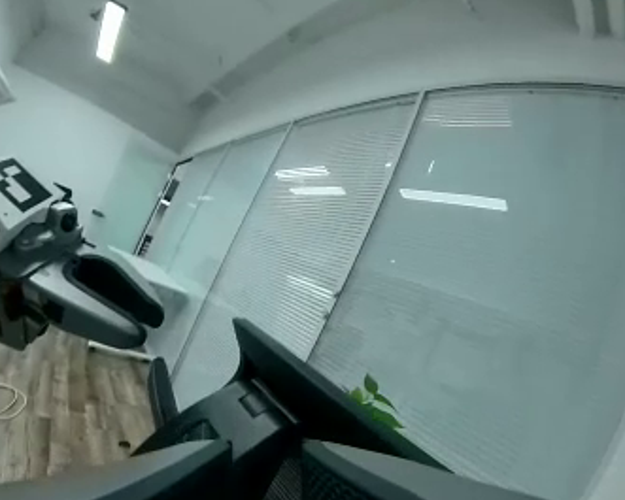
<question>Work out how far the point at <127, 297> is from the camera's viewpoint.
A) 0.79 m
B) 0.24 m
C) 0.44 m
D) 1.42 m</question>
<answer>B</answer>
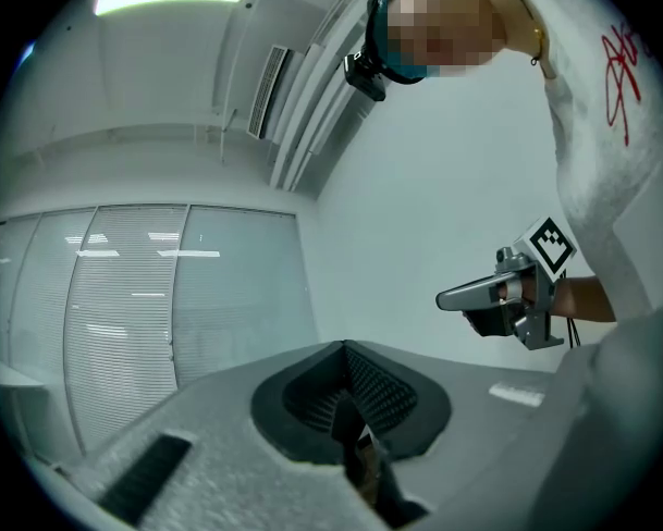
<question>Work out how far the point at <352, 330> is from the camera's viewpoint.
A) 0.94 m
B) 1.41 m
C) 0.63 m</question>
<answer>B</answer>
